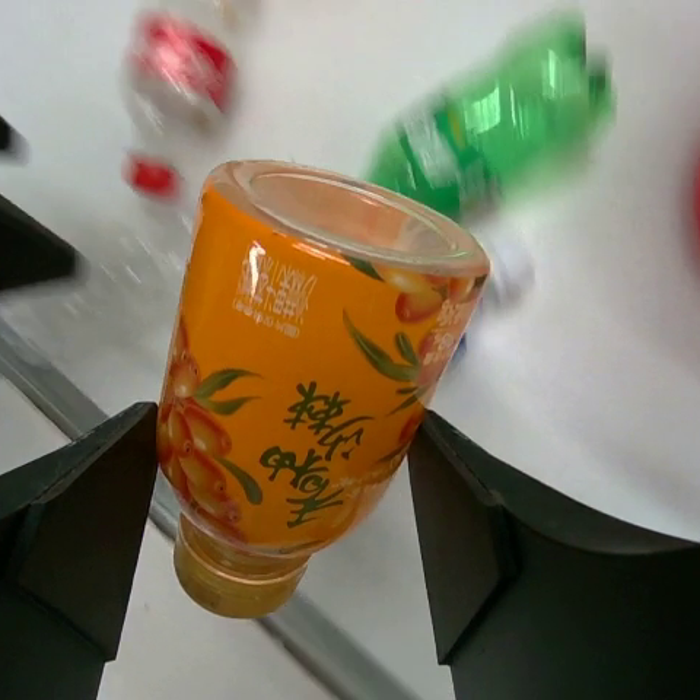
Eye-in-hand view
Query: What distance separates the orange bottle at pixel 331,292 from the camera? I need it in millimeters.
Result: 94 millimeters
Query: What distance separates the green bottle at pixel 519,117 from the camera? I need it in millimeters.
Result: 256 millimeters
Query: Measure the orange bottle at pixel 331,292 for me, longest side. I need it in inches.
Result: 4.4 inches
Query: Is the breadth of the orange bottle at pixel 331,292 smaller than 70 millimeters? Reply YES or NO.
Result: YES
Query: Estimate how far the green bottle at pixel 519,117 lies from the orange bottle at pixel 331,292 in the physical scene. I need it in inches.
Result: 8.3 inches
